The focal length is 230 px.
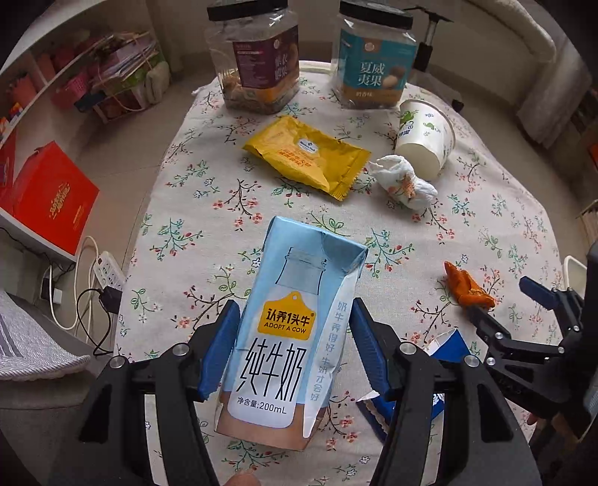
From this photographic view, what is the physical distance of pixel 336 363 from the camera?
10.0 cm

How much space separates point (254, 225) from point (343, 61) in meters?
0.239

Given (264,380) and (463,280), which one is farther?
(463,280)

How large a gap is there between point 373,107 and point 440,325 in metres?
0.290

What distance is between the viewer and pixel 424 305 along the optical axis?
0.182 meters

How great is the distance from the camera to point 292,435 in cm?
8.1

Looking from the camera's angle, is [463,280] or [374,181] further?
[374,181]

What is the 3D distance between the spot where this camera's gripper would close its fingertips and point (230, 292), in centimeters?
8.1

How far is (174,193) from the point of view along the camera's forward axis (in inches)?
9.00

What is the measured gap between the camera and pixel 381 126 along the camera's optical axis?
259 mm

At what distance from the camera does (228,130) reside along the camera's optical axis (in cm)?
25.9

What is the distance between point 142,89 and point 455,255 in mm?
1192

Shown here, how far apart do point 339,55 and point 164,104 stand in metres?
0.908

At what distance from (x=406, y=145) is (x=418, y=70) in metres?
0.707

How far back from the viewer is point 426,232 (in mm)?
207

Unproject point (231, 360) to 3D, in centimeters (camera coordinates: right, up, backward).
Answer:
(-2.8, -5.0, -9.2)

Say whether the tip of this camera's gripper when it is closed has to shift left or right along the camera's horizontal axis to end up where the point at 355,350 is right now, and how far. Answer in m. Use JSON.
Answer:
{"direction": "right", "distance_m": 0.050}

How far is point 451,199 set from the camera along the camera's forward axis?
22.4 centimetres

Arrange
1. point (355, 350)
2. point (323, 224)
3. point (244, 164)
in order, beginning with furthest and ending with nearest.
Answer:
point (244, 164), point (323, 224), point (355, 350)

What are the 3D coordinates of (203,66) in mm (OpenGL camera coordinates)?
(-480, 957, -868)

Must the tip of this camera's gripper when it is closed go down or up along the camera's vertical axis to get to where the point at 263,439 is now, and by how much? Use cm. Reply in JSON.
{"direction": "down", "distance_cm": 5.2}

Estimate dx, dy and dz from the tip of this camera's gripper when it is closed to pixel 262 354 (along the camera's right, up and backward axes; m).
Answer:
(-0.014, -0.013, 0.037)

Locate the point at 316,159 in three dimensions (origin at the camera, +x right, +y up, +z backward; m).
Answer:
(0.023, 0.092, -0.229)

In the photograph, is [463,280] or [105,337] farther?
[105,337]

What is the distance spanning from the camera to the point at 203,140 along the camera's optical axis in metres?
0.258

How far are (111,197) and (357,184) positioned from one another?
2.500 feet

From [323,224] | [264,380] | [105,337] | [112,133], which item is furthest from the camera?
[112,133]
